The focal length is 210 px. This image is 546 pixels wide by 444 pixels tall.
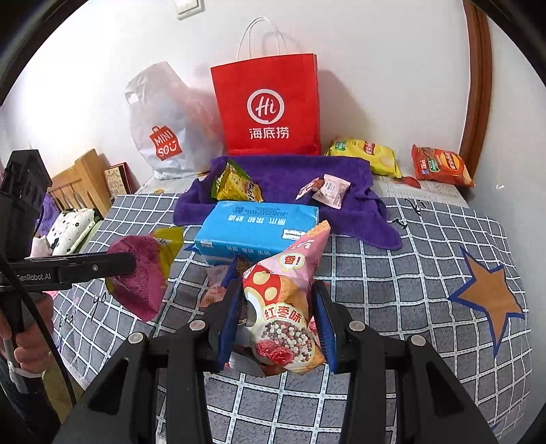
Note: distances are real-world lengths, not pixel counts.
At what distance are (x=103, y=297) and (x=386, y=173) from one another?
63.4 cm

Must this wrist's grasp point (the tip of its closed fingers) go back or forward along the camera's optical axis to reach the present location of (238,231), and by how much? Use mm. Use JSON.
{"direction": "forward", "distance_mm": 134}

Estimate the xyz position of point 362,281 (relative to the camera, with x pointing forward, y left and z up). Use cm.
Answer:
(25.6, -11.2, -6.4)

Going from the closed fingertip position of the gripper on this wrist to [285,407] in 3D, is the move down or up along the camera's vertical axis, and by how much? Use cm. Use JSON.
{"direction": "down", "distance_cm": 13.8}

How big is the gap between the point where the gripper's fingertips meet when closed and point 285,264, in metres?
0.030

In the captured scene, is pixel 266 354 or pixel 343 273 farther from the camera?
pixel 343 273

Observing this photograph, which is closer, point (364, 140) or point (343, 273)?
point (343, 273)

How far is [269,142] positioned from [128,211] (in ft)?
1.273

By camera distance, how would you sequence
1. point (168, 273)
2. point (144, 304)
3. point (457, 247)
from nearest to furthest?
point (144, 304), point (168, 273), point (457, 247)

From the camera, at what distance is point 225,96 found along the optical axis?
0.396 meters

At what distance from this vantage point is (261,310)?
3.47 inches

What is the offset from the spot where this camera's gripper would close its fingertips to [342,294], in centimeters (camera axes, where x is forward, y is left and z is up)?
(11.6, -8.0, -4.1)

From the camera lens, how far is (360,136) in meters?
0.506

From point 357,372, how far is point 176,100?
1.780ft

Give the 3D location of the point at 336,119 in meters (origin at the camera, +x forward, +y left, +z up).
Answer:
(0.491, -0.159, 0.302)

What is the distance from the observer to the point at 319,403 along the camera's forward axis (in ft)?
0.515

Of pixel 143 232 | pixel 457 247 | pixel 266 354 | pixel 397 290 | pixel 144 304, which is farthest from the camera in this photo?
pixel 143 232

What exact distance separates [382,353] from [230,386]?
18.8 centimetres

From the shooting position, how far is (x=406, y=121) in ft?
1.443

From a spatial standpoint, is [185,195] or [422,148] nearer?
[185,195]

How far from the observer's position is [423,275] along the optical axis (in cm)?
23.7

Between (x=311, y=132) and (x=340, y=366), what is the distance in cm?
45.0

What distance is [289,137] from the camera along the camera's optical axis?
1.448 ft

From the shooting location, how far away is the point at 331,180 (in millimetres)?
386

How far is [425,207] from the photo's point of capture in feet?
1.103

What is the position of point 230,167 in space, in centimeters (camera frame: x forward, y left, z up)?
(37.1, 8.7, 12.0)

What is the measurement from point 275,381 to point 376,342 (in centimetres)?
16.0
